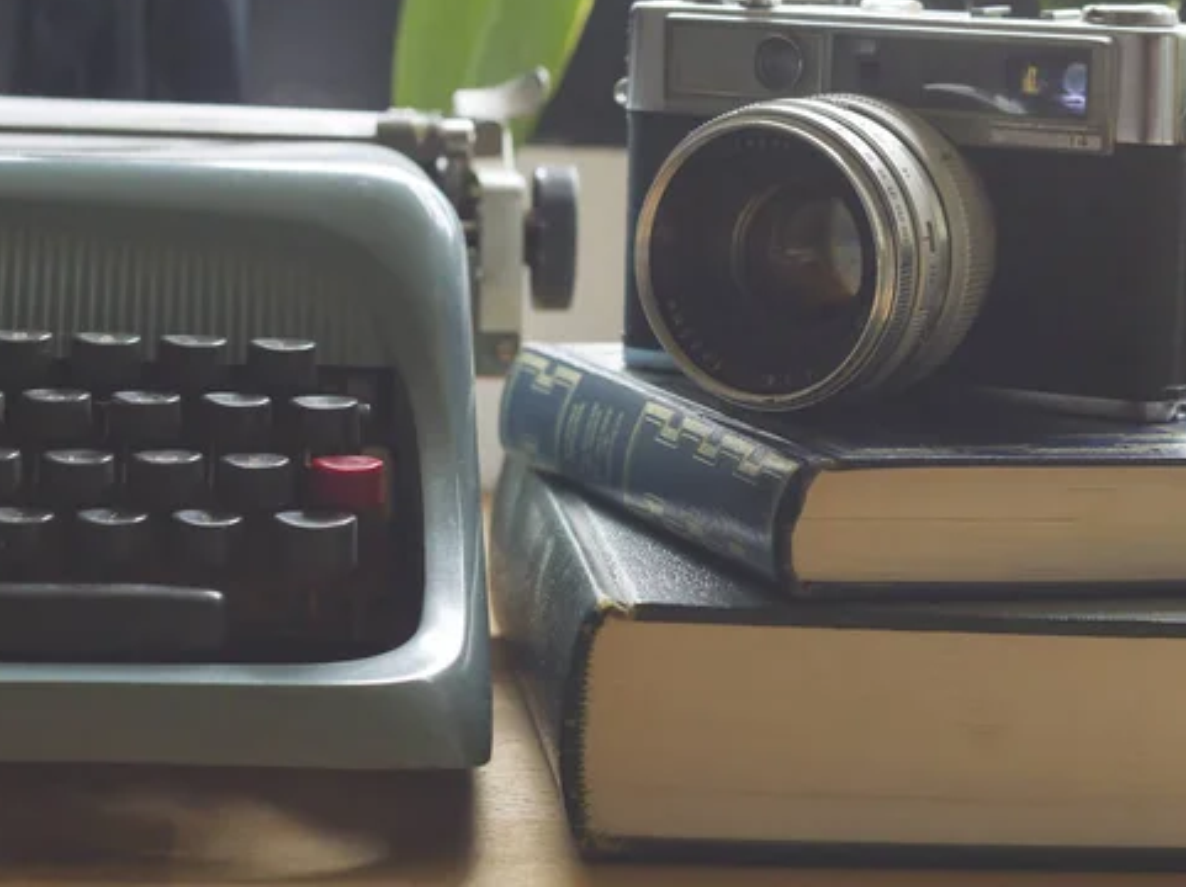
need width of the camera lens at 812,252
6.1cm
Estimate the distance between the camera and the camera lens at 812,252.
62.6cm
